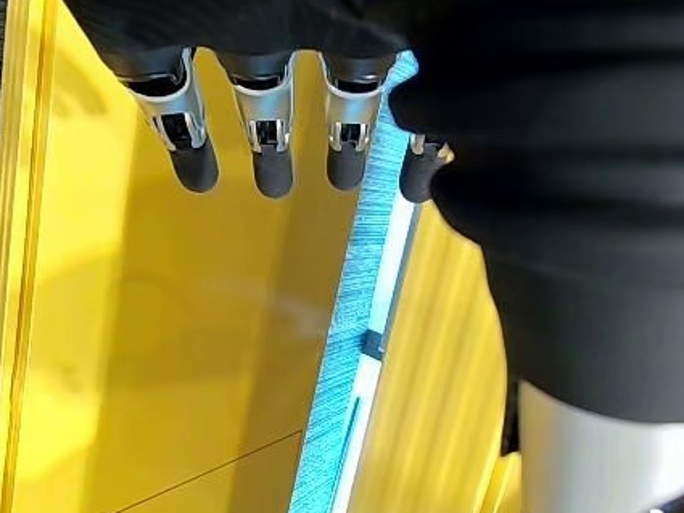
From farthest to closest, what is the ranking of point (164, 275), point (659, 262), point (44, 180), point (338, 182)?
1. point (164, 275)
2. point (44, 180)
3. point (338, 182)
4. point (659, 262)

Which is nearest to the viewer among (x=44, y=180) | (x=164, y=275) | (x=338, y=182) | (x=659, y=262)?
(x=659, y=262)

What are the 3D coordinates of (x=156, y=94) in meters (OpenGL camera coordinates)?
(-0.046, 0.040, -0.125)

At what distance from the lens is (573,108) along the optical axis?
0.051 meters

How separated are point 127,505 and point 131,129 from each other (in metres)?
0.451

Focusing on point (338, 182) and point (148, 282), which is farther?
point (148, 282)

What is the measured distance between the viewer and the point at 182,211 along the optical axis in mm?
563

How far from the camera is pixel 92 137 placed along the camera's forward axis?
0.477 m

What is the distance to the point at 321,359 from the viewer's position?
877 mm

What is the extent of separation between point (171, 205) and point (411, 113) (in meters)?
0.525

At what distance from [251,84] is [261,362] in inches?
25.07

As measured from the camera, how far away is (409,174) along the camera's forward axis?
0.620 ft

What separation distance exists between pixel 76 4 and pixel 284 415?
0.803 meters

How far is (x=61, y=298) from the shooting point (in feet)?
1.571

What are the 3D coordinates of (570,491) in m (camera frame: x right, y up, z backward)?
(0.030, -0.031, -0.068)

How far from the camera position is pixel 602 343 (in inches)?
2.30

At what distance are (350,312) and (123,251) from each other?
18.20 inches

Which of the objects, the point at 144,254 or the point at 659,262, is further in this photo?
the point at 144,254

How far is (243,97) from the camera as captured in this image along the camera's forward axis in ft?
0.503

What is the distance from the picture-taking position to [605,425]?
62mm

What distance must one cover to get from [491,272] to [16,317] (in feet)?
1.668

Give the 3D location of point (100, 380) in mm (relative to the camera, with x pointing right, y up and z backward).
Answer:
(-266, -136, -527)

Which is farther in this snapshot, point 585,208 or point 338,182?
point 338,182
